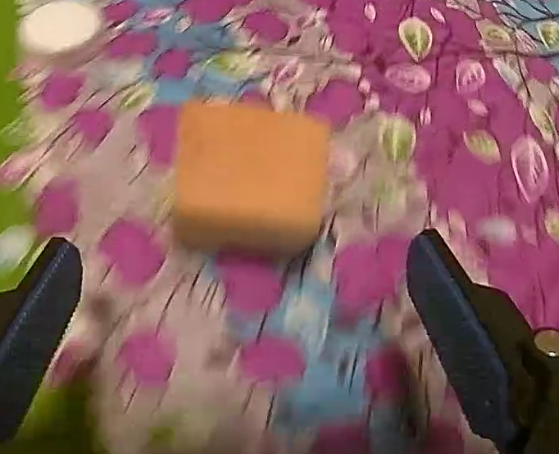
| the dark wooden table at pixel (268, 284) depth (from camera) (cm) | Not found |
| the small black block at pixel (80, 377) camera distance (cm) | Not found |
